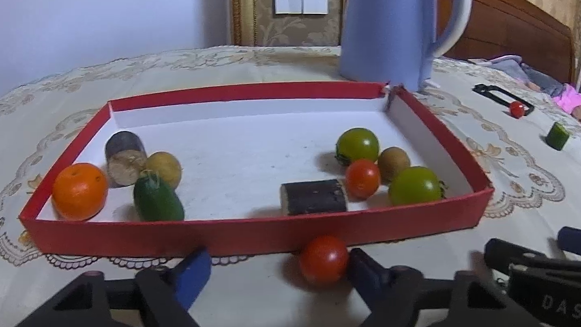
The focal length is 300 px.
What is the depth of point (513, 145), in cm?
28.4
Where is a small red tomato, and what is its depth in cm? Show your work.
Position in the image: (323, 258)
Edge pixels: (300, 267), (348, 253)
Span in pixels = sqrt((348 - 300)**2 + (267 - 253)**2) = 50 px
True span ~ 2.5 cm
Depth = focal length * true span / span in pixels = 300 * 2.5 / 50 = 15.0 cm
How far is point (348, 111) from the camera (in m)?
0.316
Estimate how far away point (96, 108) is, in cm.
35.3
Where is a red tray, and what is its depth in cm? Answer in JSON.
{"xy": [238, 150], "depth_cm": 25.6}
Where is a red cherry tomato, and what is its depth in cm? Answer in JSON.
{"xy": [517, 110], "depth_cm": 35.4}
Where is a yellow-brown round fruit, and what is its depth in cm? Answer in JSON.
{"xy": [163, 163], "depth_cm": 19.5}
